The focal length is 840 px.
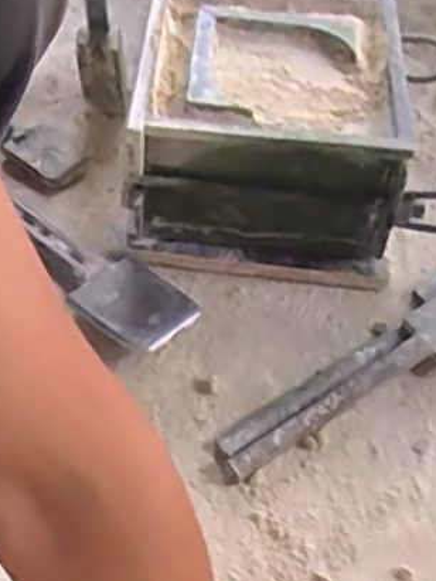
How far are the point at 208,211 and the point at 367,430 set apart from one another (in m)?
0.229

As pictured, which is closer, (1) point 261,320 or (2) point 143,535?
(2) point 143,535

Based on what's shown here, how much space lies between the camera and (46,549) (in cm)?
29.8

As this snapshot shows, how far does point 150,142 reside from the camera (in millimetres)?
674

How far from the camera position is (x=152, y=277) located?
721 mm

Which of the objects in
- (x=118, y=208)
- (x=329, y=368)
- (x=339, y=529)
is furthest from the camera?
(x=118, y=208)

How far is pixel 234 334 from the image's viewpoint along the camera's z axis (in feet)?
2.309

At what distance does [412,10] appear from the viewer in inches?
39.97

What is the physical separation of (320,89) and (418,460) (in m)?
0.320

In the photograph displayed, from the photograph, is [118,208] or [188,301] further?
[118,208]

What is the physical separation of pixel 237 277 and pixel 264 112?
14.0 centimetres

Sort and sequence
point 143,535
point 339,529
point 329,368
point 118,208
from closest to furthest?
point 143,535 → point 339,529 → point 329,368 → point 118,208

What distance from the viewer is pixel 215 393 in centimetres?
67.1

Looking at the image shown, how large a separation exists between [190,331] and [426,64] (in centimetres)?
42.7

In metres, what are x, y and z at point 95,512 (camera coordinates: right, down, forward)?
(-0.043, 0.078, 0.289)

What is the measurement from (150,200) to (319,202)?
14.3 centimetres

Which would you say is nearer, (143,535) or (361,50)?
(143,535)

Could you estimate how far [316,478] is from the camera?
64.0 cm

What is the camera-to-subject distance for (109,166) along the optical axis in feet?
2.646

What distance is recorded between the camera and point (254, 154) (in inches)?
26.45

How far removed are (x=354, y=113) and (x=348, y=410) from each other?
0.803 feet

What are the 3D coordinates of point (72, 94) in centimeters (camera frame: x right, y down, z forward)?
(-14.5, -19.4, 85.3)

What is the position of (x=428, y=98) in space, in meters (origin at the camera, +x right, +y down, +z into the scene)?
(0.225, -0.205, 0.929)
